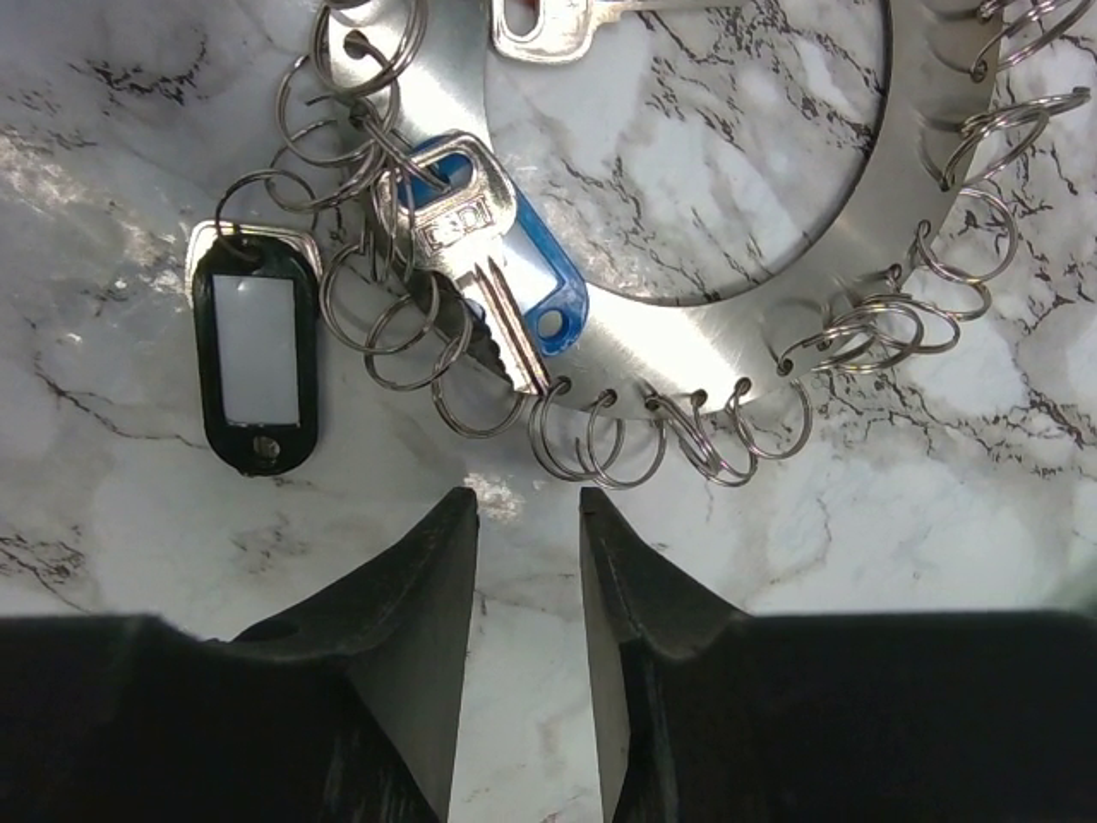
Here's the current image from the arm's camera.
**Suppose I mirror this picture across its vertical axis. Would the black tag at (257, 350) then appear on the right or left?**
Right

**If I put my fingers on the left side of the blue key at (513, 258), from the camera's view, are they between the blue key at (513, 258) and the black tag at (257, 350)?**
Yes

